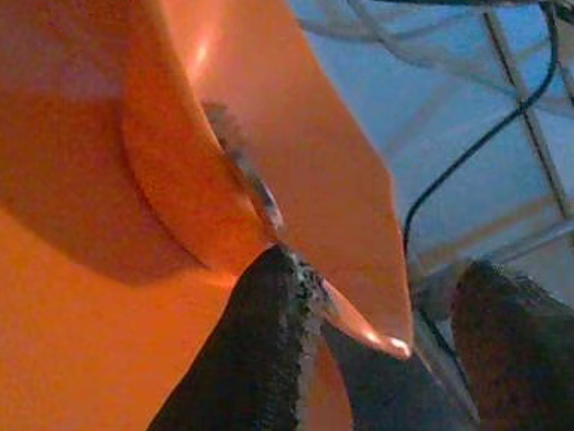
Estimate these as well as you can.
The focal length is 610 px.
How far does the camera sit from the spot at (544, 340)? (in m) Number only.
0.070
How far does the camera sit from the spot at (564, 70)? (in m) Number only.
0.503
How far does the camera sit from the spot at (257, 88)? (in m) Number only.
0.302
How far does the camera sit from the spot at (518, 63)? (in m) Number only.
0.512
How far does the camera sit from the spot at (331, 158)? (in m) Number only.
0.318
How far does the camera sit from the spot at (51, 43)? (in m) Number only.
0.205
